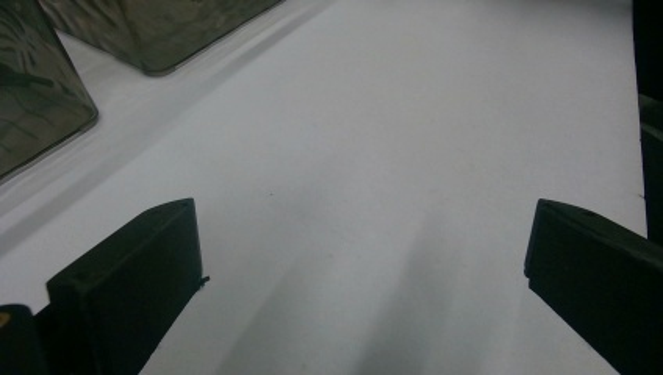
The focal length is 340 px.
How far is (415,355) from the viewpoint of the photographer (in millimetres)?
119

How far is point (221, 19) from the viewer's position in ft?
0.69

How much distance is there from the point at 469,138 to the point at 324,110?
8.4 cm

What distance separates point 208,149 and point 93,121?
0.06 m

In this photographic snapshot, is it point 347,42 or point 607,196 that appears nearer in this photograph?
point 607,196

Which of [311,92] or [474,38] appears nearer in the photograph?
[311,92]

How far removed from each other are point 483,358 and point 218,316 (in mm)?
96

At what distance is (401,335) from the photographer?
123 millimetres

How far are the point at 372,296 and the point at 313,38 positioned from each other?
0.18 metres

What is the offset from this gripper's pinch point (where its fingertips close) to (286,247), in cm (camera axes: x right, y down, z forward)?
(-2.8, 1.8, 2.6)

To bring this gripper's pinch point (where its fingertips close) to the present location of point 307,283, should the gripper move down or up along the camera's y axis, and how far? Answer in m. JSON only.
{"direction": "down", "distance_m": 0.031}

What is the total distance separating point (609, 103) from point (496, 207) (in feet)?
0.47

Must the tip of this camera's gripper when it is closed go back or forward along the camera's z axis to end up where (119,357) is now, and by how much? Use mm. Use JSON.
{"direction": "back", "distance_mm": 53}

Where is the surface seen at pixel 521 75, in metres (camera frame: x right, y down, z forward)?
(0.135, -0.078, 0.237)

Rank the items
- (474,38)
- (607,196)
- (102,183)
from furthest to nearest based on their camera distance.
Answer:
(474,38) > (607,196) > (102,183)

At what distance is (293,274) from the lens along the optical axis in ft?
0.43

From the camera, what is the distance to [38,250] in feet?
0.42

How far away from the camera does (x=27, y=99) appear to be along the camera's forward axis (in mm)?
137

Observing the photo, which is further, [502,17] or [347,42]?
[502,17]

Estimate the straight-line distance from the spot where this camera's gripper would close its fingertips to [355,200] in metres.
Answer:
0.04

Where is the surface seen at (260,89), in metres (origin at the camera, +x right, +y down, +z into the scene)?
(-0.041, -0.057, 0.198)

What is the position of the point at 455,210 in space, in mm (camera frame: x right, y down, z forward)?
(59, 11, 160)

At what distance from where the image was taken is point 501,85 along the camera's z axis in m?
0.23

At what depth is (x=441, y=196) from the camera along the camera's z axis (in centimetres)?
16.4

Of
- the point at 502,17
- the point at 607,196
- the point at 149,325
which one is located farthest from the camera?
the point at 502,17

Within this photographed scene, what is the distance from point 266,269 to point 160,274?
0.213 feet

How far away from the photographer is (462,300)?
0.436 ft
